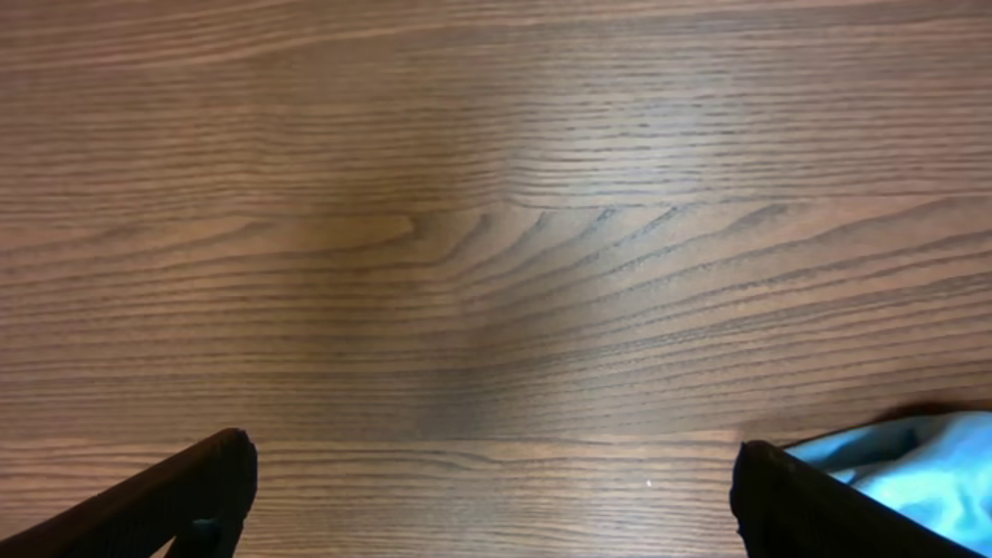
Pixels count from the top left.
* **sideways alignment to the blue cloth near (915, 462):** 20.3 centimeters to the right
* **the blue cloth forward separation from fingertips along the gripper's pointing direction:** 10.8 centimeters
* **EE-frame vertical error the blue cloth:** 11.3 centimeters down
